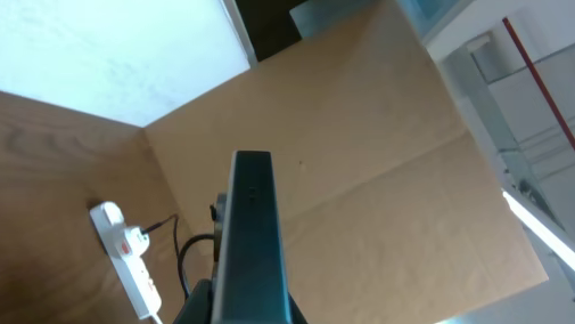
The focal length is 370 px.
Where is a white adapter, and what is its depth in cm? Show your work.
Location: (124, 241)
Opposite edges: (106, 202), (159, 310)
Span in the image = sqrt((159 - 106)^2 + (310 - 202)^2) = 120 px
True span ≈ 20.8 cm
Distance from the camera = focal length * true span / span in the image = 370 * 20.8 / 120 = 64.1 cm
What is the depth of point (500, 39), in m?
2.712
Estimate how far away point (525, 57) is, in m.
2.596
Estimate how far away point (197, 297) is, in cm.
8.1
